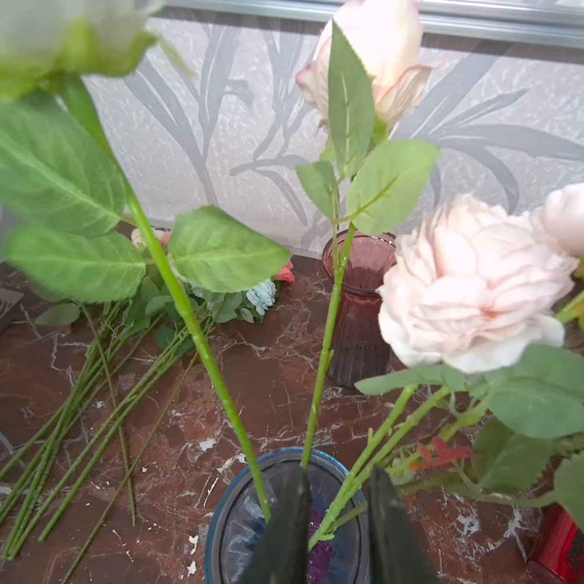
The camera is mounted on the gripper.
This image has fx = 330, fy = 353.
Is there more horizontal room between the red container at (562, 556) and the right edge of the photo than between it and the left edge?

no

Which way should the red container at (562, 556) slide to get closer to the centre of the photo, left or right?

left

